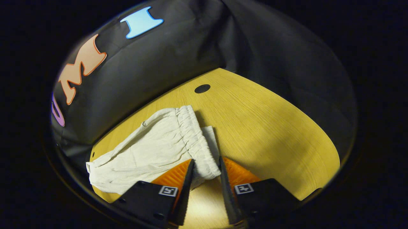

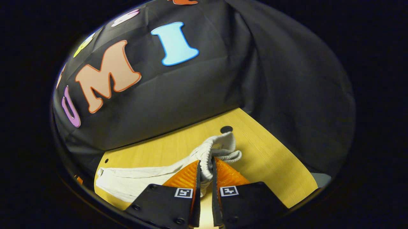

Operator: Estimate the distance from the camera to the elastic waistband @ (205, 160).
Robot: 125 mm
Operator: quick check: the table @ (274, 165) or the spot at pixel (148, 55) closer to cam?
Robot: The table @ (274, 165)
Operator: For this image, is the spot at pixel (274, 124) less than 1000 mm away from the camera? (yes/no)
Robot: Yes
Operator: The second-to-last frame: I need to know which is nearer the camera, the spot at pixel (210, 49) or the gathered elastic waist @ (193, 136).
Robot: The gathered elastic waist @ (193, 136)
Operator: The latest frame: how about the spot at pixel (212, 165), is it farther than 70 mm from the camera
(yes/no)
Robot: Yes
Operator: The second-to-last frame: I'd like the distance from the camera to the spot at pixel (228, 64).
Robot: 451 mm
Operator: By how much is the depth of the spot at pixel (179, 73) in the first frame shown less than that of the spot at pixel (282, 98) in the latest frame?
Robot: 99 mm
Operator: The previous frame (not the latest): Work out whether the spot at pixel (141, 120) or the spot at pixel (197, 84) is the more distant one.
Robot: The spot at pixel (197, 84)
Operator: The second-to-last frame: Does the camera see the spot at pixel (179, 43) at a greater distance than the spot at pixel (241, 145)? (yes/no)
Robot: Yes
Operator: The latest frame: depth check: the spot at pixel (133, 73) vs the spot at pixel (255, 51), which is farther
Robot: The spot at pixel (255, 51)
